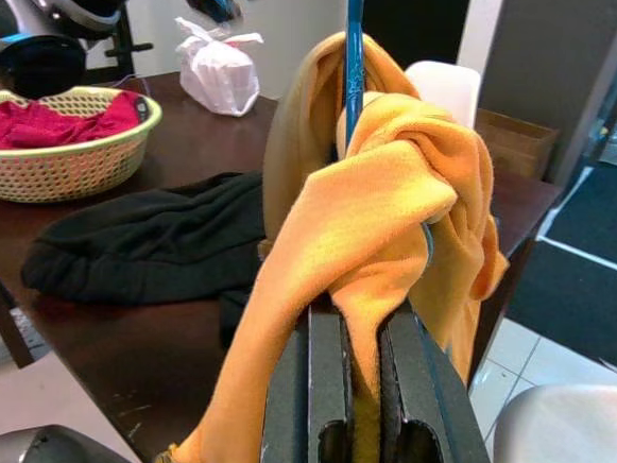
From the look of it, the white bag near (221,72) is 849 mm from the camera.
The distance between the camera and the spot at pixel (222,440) comes out to 104 mm.
Checking the spot at pixel (15,184) against the spot at pixel (315,296), the farther from the camera turns out to be the spot at pixel (15,184).
